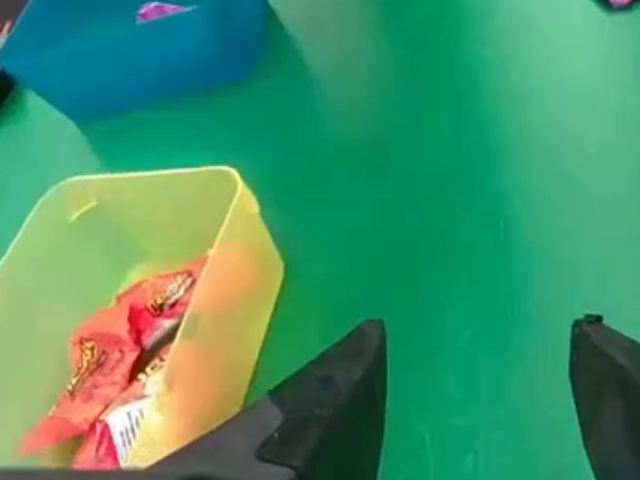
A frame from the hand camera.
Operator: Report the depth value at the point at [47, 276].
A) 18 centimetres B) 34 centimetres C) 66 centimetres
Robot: B)
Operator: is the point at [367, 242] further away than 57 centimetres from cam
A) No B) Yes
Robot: A)
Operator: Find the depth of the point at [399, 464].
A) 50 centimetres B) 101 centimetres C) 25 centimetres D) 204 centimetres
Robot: C)
